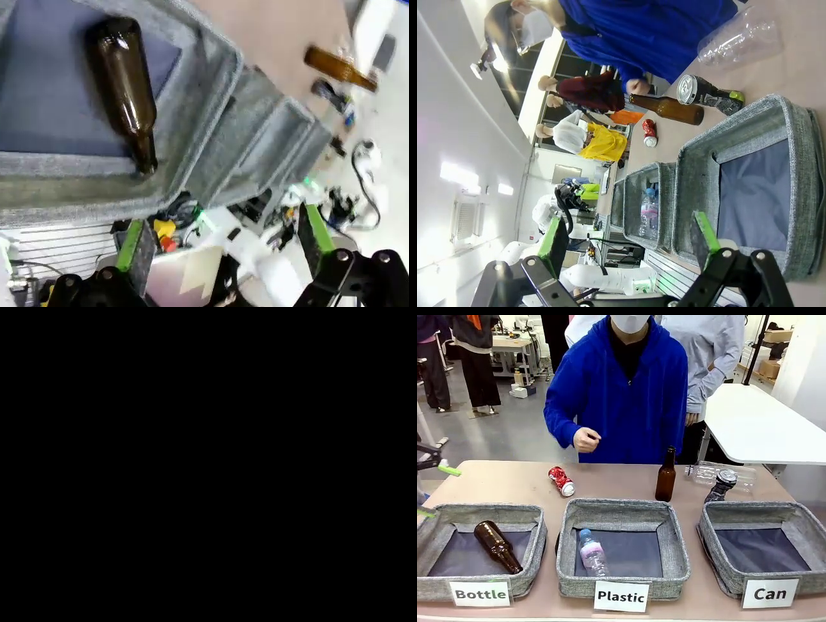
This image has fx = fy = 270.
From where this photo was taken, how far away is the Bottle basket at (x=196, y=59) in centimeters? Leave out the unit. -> 33.8
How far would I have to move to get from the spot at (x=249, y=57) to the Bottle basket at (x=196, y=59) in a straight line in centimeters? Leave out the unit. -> 15.1
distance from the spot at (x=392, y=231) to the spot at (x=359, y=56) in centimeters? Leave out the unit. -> 257.6
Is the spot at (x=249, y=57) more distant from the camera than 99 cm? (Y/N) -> N
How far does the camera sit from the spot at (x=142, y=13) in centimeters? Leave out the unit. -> 25.0
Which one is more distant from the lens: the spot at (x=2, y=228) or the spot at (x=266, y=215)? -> spot at (x=266, y=215)
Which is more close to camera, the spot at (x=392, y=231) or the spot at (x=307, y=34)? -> spot at (x=307, y=34)
